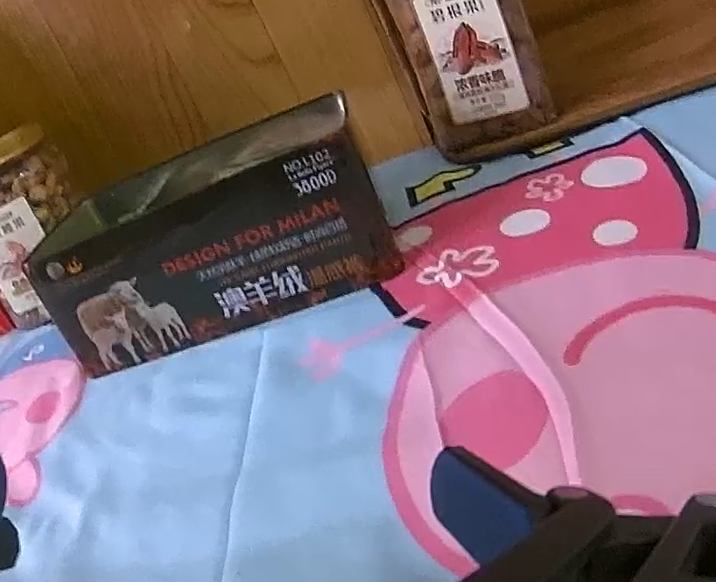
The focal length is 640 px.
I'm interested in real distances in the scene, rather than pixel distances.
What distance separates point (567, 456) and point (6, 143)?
1.471 feet

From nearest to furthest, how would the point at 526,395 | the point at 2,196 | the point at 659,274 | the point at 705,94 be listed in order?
the point at 526,395, the point at 659,274, the point at 705,94, the point at 2,196

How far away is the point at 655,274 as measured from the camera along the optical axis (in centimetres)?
26.8

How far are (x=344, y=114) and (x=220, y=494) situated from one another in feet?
0.70

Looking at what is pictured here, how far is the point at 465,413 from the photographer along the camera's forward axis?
0.24 metres

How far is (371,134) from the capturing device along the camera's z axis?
0.57 metres

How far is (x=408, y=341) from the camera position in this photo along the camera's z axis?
295 mm

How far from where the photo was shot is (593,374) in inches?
9.30

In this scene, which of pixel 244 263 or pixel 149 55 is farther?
pixel 149 55

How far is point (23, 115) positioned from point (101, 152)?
0.09 m

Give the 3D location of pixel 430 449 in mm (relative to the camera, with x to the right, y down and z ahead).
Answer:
(28, 57, 235)

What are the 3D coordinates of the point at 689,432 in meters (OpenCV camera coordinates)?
(0.114, 0.046, 0.197)

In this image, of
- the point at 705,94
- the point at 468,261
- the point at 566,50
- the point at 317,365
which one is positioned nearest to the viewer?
the point at 317,365

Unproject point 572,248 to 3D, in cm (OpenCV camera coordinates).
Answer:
(10.6, -2.0, 30.9)

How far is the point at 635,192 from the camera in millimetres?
329

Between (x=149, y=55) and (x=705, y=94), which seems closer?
(x=705, y=94)

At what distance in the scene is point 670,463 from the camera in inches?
7.53

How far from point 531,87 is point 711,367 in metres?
0.28

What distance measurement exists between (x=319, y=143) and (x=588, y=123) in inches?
8.25

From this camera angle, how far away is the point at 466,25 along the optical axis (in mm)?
423

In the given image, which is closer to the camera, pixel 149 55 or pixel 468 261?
pixel 468 261

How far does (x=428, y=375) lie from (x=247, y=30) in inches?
15.21

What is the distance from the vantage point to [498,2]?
1.345 feet
